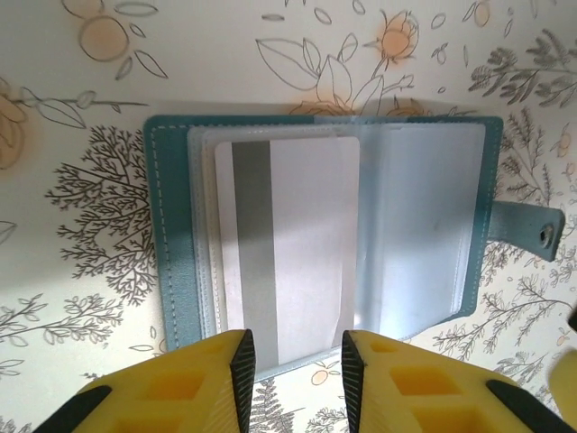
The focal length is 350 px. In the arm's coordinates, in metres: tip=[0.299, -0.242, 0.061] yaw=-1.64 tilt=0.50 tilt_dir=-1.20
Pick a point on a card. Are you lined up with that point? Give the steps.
Card: pixel (287, 193)
Where the gripper would land: (252, 292)
Error right in the picture ≈ 0.015 m
Error up in the picture ≈ 0.034 m
Picture right, in the arm's axes = (cos(yaw), sin(yaw)) = (cos(-1.64), sin(-1.64)) = (-0.069, -0.998)
Picture up, in the arm's axes = (-sin(yaw), cos(yaw)) = (0.998, -0.069)
Move = error right · picture right + error up · picture up = 0.015 · (-0.069, -0.998) + 0.034 · (0.998, -0.069) = (0.033, -0.017) m
New position = tip + move = (0.299, -0.242) + (0.033, -0.017) = (0.332, -0.259) m
Distance to move = √(0.033² + (-0.017)²) = 0.037 m
Lined up (within 0.02 m)? 0.037 ≥ 0.02, so no
